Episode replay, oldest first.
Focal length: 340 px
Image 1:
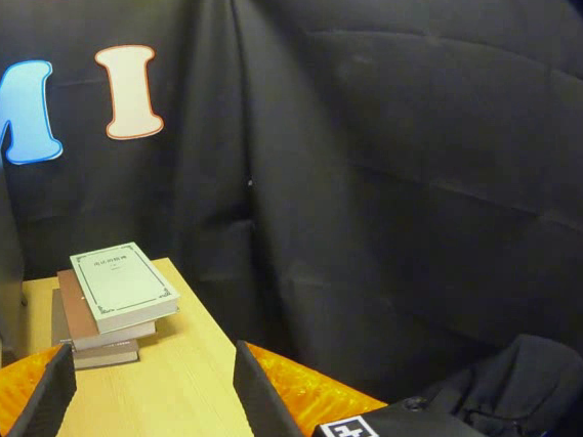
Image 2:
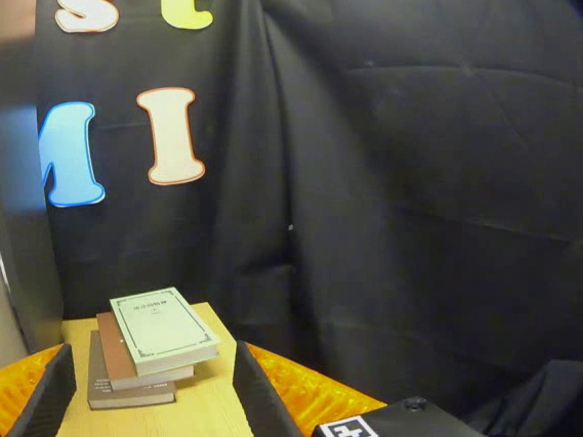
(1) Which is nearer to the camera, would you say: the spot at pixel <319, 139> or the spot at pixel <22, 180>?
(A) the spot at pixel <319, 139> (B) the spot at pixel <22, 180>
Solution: B
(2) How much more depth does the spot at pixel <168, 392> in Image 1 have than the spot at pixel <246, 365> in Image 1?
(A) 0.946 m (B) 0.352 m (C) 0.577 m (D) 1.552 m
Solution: B
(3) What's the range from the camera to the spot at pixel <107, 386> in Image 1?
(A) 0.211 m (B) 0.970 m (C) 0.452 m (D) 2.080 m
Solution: C
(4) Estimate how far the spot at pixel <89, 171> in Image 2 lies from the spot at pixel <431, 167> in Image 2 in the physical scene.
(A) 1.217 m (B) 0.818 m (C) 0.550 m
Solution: B
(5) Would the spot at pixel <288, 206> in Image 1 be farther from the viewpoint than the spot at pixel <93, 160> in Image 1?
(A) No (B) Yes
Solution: B
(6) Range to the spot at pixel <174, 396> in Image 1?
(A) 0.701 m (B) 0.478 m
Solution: B
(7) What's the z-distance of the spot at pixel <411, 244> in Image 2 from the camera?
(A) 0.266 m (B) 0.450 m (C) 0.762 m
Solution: C
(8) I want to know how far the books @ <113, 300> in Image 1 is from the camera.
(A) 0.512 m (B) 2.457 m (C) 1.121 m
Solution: A
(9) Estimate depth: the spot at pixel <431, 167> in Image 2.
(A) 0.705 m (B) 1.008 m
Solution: A
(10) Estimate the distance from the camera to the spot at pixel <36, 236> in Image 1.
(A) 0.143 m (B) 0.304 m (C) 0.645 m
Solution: C
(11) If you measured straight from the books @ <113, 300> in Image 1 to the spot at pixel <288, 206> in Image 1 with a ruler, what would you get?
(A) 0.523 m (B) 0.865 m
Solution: A
